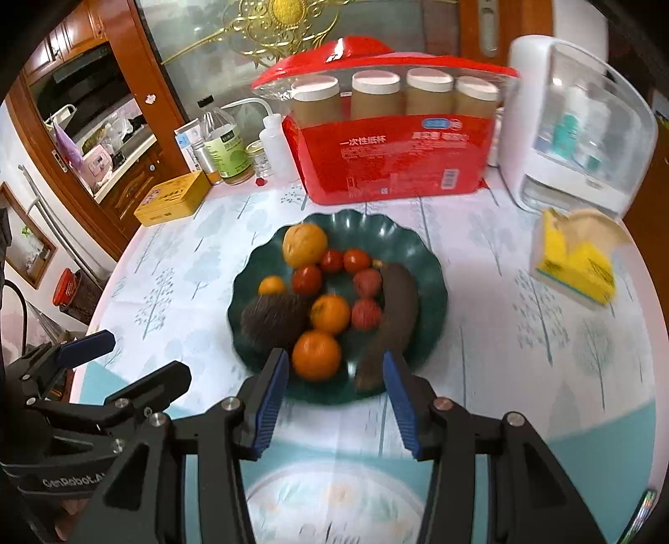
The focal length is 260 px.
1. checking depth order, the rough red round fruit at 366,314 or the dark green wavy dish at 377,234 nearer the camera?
The rough red round fruit.
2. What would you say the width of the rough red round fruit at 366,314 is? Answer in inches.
It measures about 1.2in.
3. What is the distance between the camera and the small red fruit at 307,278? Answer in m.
Its depth is about 0.274m.
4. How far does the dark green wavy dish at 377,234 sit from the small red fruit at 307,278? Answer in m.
roughly 0.104m
